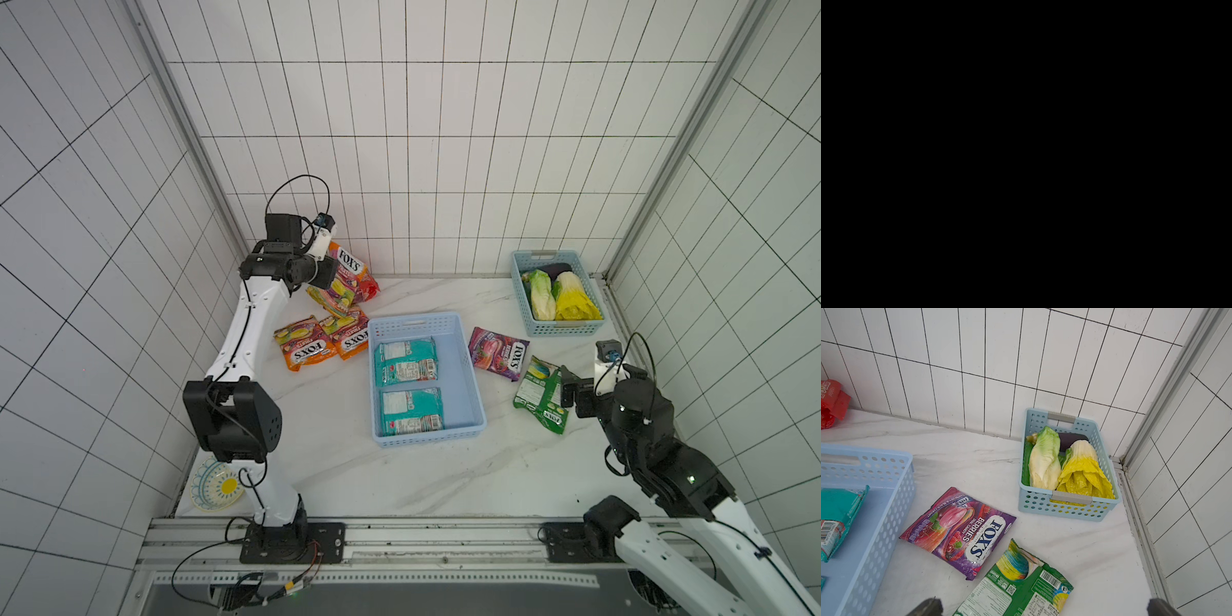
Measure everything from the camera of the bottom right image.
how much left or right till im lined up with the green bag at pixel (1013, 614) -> 1.9 inches to the left
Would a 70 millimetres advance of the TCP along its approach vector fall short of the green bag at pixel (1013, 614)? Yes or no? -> yes
